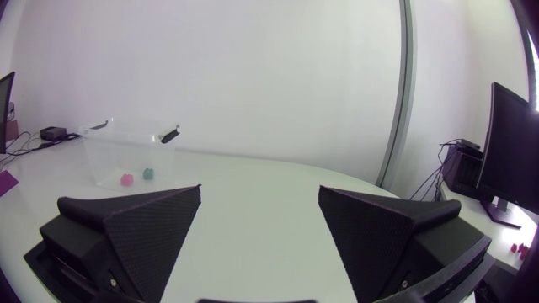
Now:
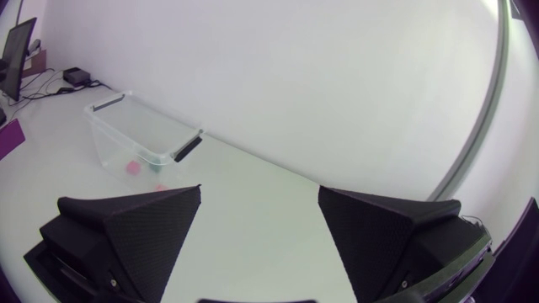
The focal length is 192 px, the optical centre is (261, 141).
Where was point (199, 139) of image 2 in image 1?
[177, 132]
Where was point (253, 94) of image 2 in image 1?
[212, 102]
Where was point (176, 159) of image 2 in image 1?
[162, 141]
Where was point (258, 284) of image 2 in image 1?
[264, 234]
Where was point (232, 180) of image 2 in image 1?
[214, 172]
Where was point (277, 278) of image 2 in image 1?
[280, 226]
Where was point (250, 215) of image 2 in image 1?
[238, 189]
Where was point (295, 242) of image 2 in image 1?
[285, 199]
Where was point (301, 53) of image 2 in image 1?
[240, 57]
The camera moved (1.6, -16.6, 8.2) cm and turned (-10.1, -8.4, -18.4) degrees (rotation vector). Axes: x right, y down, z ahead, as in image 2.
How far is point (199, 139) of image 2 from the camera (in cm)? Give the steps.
In image 1: (177, 132)
Lens distortion: too large to triangulate
Depth ≈ 41.0 cm
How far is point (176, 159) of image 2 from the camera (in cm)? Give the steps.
In image 1: (162, 141)
Lens distortion: too large to triangulate
Depth ≈ 32.4 cm
